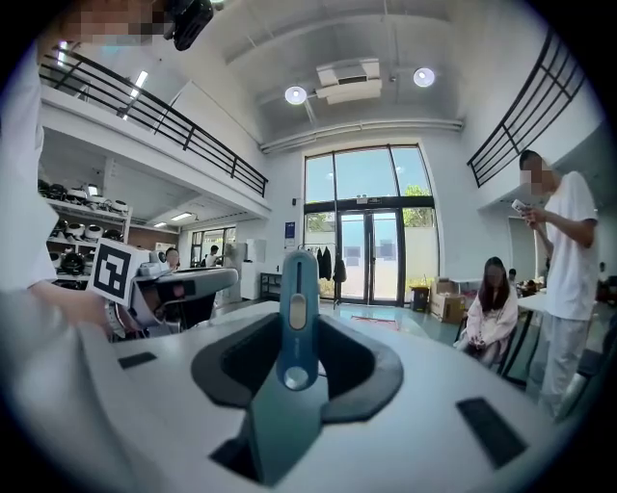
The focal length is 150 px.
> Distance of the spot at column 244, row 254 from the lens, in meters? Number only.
3.874
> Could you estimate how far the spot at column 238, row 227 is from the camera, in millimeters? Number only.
4561
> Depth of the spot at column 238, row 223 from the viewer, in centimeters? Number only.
457.6
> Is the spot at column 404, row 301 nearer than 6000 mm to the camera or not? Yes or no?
Yes.
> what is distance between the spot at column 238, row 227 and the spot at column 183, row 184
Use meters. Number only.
2.621
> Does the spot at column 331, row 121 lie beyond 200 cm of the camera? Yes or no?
Yes.
